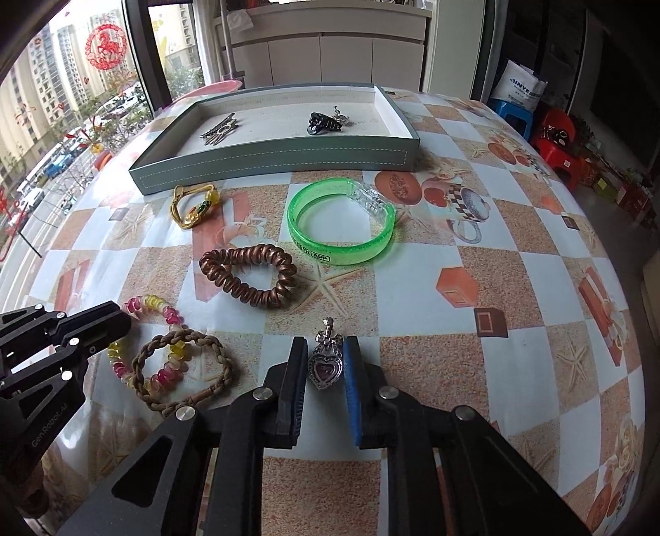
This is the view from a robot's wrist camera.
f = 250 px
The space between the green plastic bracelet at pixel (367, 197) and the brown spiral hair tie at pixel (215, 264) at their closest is 1 centimeter.
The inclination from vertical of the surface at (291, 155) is 2°.
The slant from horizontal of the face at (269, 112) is 2°.
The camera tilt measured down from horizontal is 55°.
